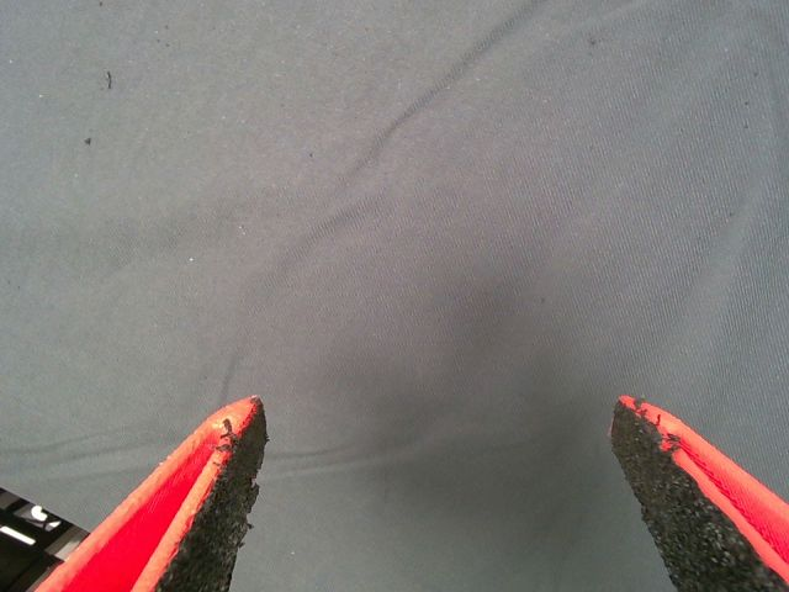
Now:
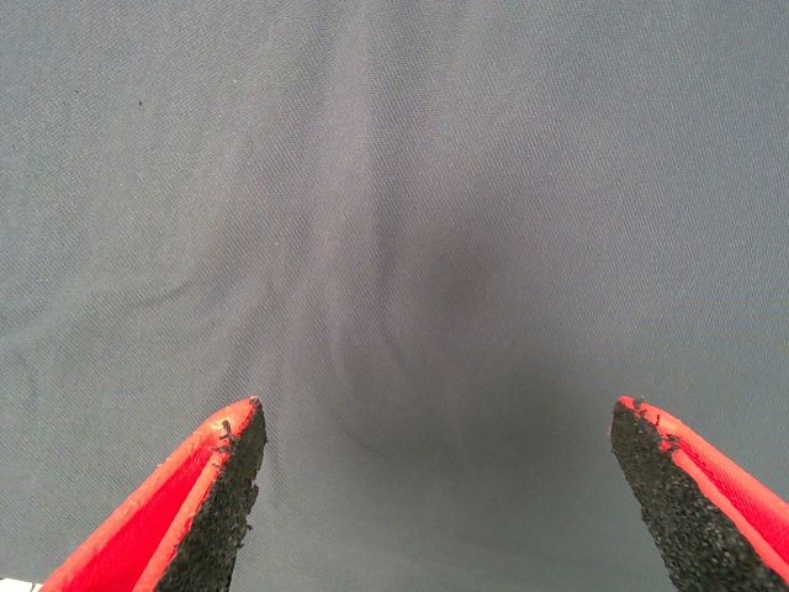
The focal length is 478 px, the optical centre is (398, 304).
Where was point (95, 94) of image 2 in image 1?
[509, 288]
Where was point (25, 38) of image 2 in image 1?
[474, 246]
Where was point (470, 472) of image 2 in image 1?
out of view
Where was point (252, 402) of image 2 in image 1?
on the gripper
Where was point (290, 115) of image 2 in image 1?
[652, 320]
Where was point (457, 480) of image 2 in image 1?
out of view
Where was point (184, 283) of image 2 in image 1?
[529, 436]
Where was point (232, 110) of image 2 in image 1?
[608, 311]
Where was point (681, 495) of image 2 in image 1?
on the gripper
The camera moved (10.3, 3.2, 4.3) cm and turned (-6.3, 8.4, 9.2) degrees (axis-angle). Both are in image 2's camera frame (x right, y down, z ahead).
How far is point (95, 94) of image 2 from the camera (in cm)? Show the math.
Match in image 1: (509, 288)
Lens distortion: small
Without the rotation = (509, 288) rotated by (6.3, -8.4, -9.2) degrees = (430, 224)
Shift in x = 430 - 95 = 335 px
Pixels from centre = 430 - 398 = 32 px
Depth = (focal length * move right - pixels from centre * move ahead) / shift = (478 * 10.3 - 32 * 4.3) / 335 = (4923.4 - 137.6) / 335 = 4785.8 / 335 = 14.3 cm
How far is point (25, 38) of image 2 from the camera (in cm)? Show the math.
Match in image 1: (474, 246)
Lens distortion: small
Without the rotation = (474, 246) rotated by (6.3, -8.4, -9.2) degrees = (390, 187)
Shift in x = 390 - 25 = 365 px
Pixels from centre = 390 - 398 = -8 px
Depth = (focal length * move right - pixels from centre * move ahead) / shift = (478 * 10.3 - (-8) * 4.3) / 365 = (4923.4 - (-34.4)) / 365 = 4957.8 / 365 = 13.6 cm
